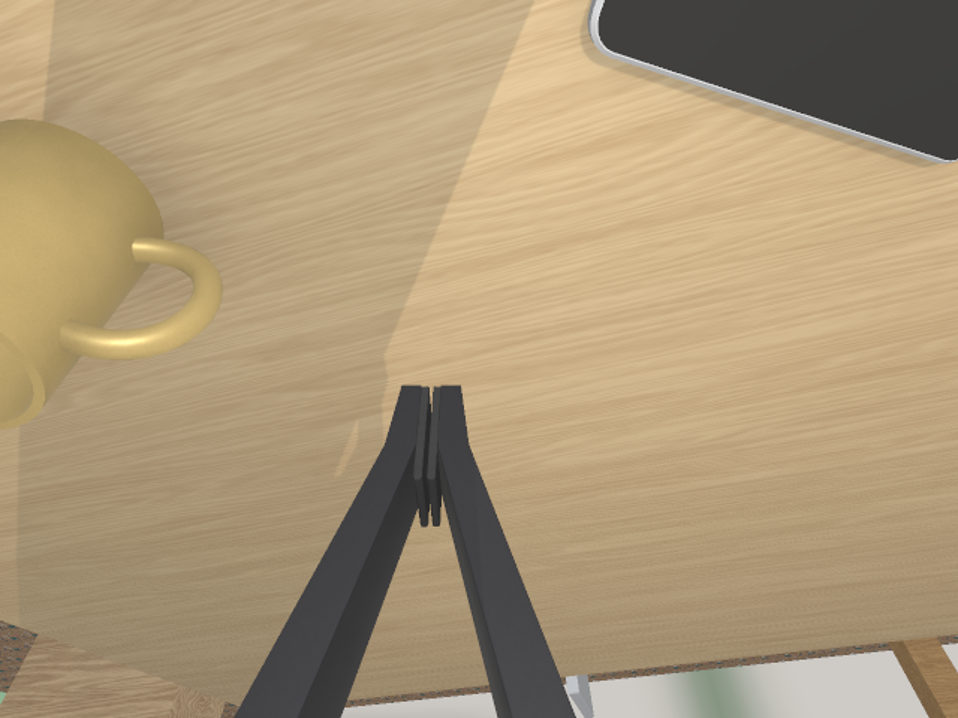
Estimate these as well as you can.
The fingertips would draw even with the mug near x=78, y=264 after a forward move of 5.8 cm.
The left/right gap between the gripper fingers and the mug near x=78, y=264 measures 11.8 cm left.
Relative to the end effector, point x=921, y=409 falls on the right.
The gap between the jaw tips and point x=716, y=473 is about 30.0 cm.
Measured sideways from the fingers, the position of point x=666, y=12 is 7.1 cm right.
